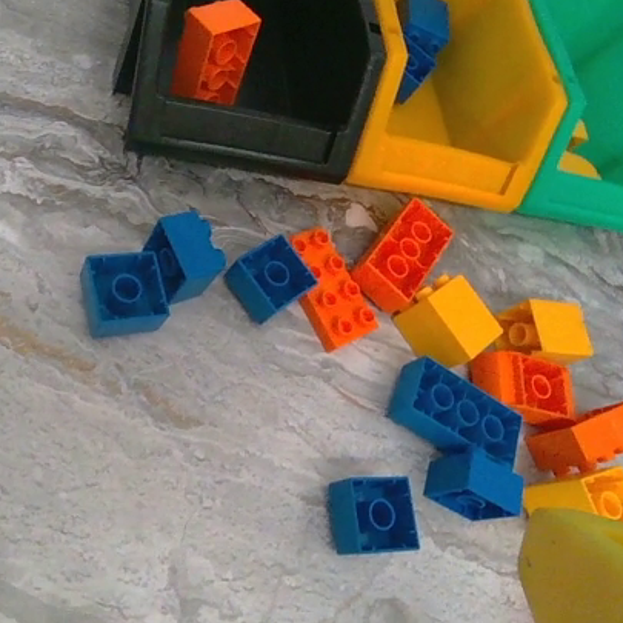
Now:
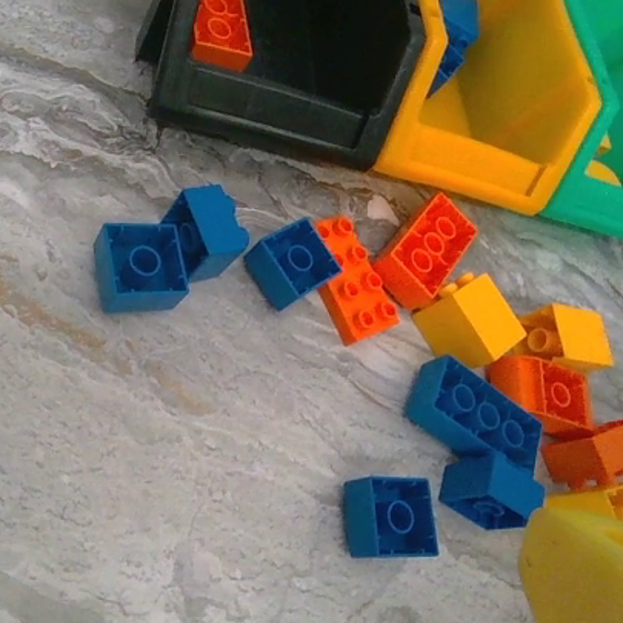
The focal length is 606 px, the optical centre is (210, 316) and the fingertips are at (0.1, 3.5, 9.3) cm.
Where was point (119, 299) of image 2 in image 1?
[104, 326]
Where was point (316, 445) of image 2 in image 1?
[301, 449]
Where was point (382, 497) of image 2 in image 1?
[364, 496]
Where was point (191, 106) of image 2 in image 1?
[164, 138]
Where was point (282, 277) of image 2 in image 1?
[259, 293]
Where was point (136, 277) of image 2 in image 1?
[119, 304]
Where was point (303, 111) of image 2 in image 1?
[274, 132]
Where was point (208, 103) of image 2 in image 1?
[181, 133]
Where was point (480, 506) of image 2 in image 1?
[463, 499]
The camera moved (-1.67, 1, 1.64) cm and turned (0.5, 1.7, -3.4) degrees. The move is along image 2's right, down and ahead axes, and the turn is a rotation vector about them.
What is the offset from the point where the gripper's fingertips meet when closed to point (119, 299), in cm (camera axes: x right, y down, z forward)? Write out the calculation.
Match in image 1: (104, 326)
Lens distortion: small
With the camera's turn undone = (104, 326) rotated by (-0.5, -1.7, 3.4) degrees = (85, 324)
Parallax in x = 85 - 119 = -34 px
Pixels from centre = 85 - 210 = -125 px
Depth = (focal length · move right - pixels from centre · move ahead) / parallax = (606 · (-1.67) - (-125) · 1.64) / (-34) = (-1012.02 - (-205)) / (-34) = -807.02 / (-34) = 23.7 cm
Right of the camera = (x - centre x) · depth / focal length = (119 - 210) · 23.7 / 606 = -3.6 cm
Down from the camera = (y - centre y) · depth / focal length = (299 - 316) · 23.7 / 606 = -0.7 cm
From the fingertips = (right, down, depth) - fingertips = (-3.6, -0.7, 23.7) - (0.1, 3.5, 9.3) = (-3.7, -4.2, 14.4) cm
Between the fingers? no
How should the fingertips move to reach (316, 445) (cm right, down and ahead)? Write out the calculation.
Match in image 1: (301, 449)
Lens distortion: small
With the camera's turn undone = (301, 449) rotated by (-0.5, -1.7, 3.4) degrees = (275, 459)
Parallax in x = 275 - 316 = -41 px
Pixels from centre = 275 - 210 = 65 px
Depth = (focal length · move right - pixels from centre · move ahead) / parallax = (606 · (-1.67) - 65 · 1.64) / (-41) = (-1012.02 - 106.6) / (-41) = -1118.62 / (-41) = 27.3 cm
Right of the camera = (x - centre x) · depth / focal length = (316 - 210) · 27.3 / 606 = 4.8 cm
Down from the camera = (y - centre y) · depth / focal length = (445 - 316) · 27.3 / 606 = 5.8 cm
From the fingertips = (right, down, depth) - fingertips = (4.8, 5.8, 27.3) - (0.1, 3.5, 9.3) = (4.7, 2.3, 18.0) cm
Between the fingers? no
